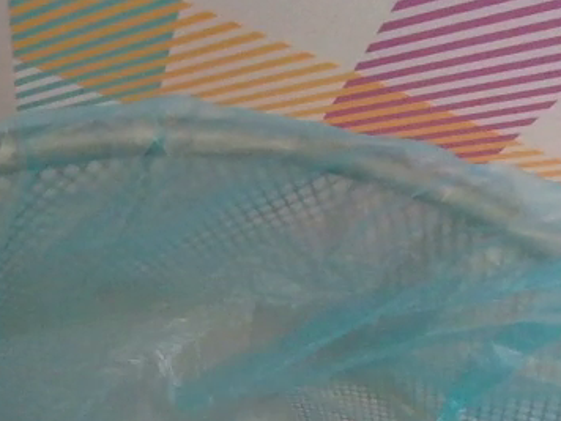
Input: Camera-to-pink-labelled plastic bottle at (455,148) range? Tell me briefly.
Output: I don't see a pink-labelled plastic bottle.
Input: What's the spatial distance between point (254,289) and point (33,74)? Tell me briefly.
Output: Around 25.6 centimeters, point to point.
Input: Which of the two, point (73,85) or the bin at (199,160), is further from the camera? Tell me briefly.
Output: Point (73,85) is further away.
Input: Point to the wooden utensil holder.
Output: I don't see any wooden utensil holder in this image.
